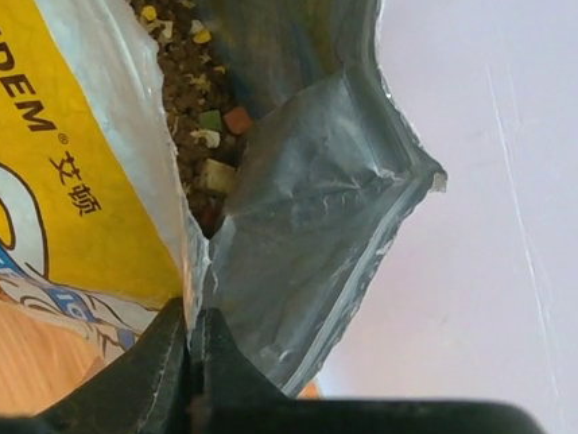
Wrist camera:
Input: Which one is more distant from the lens: the surface at [543, 367] or the surface at [10, 86]?
Output: The surface at [543, 367] is farther.
Input: Which one is more distant from the lens: the surface at [206, 351] or the surface at [484, 392]?
Output: The surface at [484, 392] is farther.
Input: Which one is more distant from the lens: the surface at [450, 357] or the surface at [305, 357]?
Output: The surface at [450, 357] is farther.
Input: How far off is the surface at [158, 279] from whoever took this picture? Roughly is fine.
Output: The depth is 15 cm.
Input: Judging from the image, how far is the surface at [206, 351] from the surface at [305, 357]? Roughly is fine.
Output: ~7 cm
